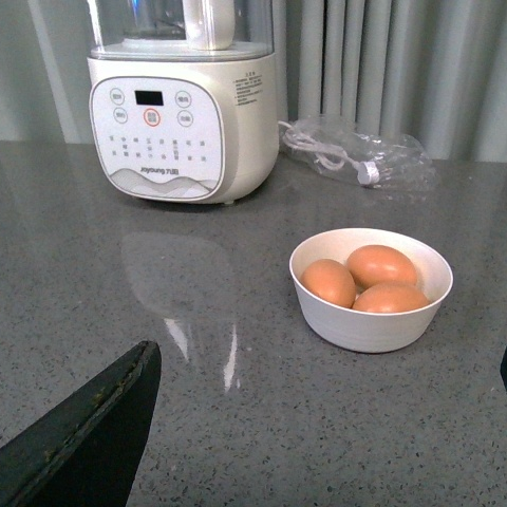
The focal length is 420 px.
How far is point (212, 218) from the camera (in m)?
0.49
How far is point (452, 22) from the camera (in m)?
0.60
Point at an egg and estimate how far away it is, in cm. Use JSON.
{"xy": [326, 279], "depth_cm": 30.8}
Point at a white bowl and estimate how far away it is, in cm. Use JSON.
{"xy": [353, 330], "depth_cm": 28.0}
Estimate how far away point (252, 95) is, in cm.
45.6
